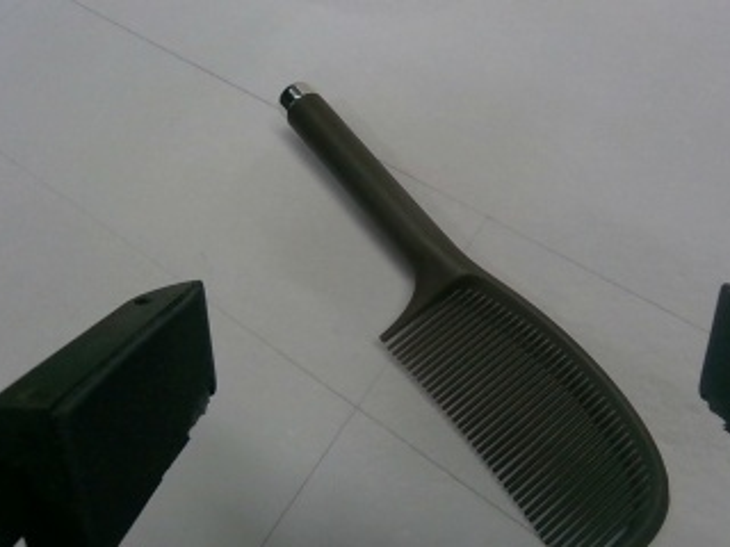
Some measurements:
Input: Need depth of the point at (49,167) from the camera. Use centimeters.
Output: 25.5cm
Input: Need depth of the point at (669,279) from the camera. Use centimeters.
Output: 17.9cm
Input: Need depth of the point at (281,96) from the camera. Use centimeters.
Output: 22.2cm
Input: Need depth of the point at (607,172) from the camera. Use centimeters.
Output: 20.0cm
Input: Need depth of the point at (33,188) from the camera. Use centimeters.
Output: 25.2cm
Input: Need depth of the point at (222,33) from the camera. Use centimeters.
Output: 27.0cm
